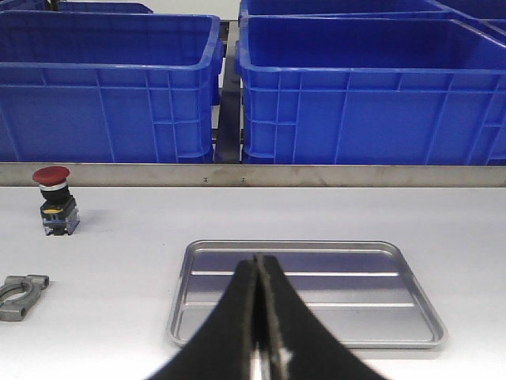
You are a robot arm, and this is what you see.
Only counting the approach direction, the grey metal tray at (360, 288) is forward of the fingertip plane by 9.0 inches.
I need to move sideways to line up with the grey metal tray, and the move is 4.1 inches to the right.
